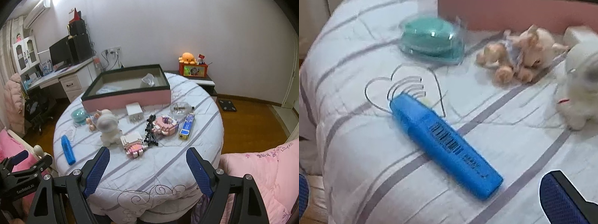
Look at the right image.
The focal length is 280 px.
[request] Does the blue marker at 444,146 fit in 6 cm of space side to side? Yes or no?
[reply] Yes
[request] Camera distance of the blue marker at 444,146?
[reply] In this image, the depth of the blue marker at 444,146 is roughly 18.6 cm.
